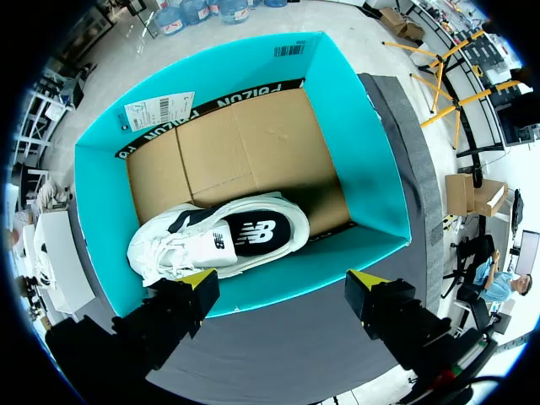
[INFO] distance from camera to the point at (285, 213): 7.4 in
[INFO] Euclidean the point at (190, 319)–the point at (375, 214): 9.4 in
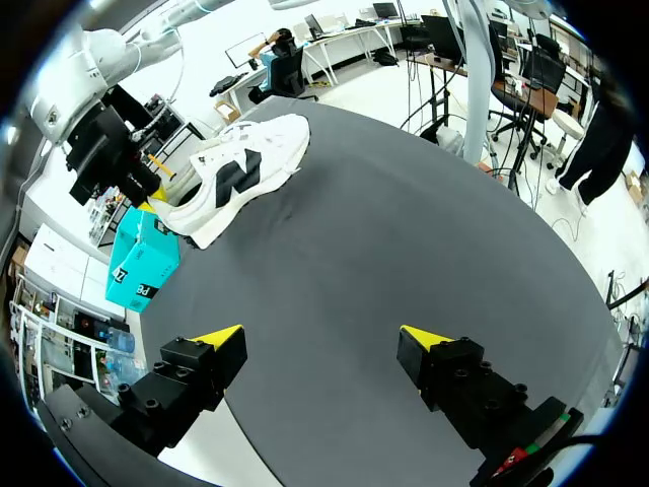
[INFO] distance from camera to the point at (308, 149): 20.8 in
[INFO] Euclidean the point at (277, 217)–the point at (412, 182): 11.3 in
